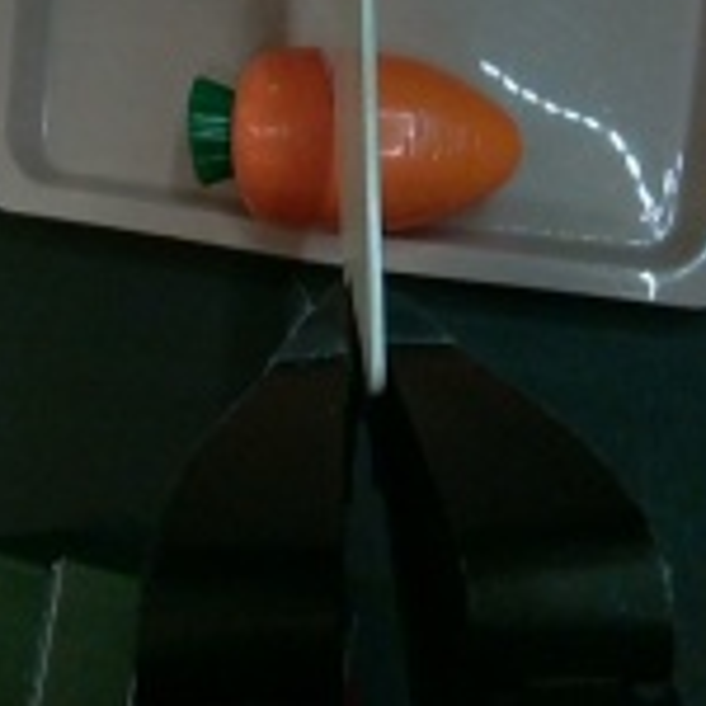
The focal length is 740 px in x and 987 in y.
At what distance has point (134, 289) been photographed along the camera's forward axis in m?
0.212

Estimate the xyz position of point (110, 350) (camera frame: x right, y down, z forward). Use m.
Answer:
(-0.070, -0.001, 0.210)

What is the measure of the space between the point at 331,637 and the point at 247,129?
0.428 feet

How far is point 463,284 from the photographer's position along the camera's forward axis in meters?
0.206

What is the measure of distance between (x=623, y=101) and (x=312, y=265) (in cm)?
9.4

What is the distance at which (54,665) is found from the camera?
0.171 m

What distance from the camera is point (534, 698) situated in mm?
75

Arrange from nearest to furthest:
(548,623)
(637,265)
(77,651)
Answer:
(548,623)
(77,651)
(637,265)

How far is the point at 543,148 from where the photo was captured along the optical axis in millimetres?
207

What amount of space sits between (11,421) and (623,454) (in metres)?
0.169

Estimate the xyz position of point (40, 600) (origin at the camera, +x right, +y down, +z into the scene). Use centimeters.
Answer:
(-7.3, 4.3, 17.2)

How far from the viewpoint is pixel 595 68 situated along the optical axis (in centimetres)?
20.9

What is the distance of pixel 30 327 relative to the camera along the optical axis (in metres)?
0.212

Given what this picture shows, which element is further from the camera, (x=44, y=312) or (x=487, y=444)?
(x=44, y=312)

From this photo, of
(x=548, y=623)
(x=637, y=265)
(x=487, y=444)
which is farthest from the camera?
(x=637, y=265)

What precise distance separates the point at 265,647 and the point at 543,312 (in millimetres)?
147

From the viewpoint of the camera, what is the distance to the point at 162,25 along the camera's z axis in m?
0.219

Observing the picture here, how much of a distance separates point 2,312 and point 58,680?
0.282 ft

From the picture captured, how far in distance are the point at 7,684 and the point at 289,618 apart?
0.128 metres

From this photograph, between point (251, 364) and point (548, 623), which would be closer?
point (548, 623)

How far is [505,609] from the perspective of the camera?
0.074 metres

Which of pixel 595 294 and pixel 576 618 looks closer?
pixel 576 618

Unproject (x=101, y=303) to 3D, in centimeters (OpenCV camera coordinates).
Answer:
(-7.4, -1.1, 21.2)
